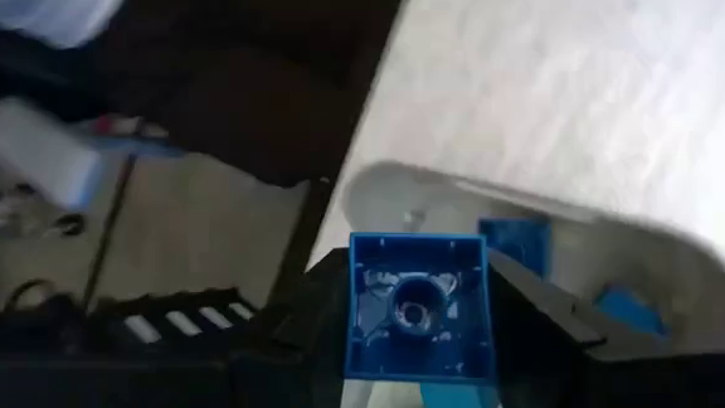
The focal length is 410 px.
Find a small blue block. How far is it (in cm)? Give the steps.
Pixel: (418, 317)
Opposite edges: (419, 380), (426, 234)
Span in the image = √((426 − 419)² + (380 − 234)²) = 146 px
Actual span ≈ 3.1 cm
Depth = focal length × actual span ÷ span in the image = 410 × 3.1 ÷ 146 = 8.7 cm
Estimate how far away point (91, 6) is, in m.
0.58
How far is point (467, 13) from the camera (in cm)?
24.6
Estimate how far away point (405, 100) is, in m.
0.26
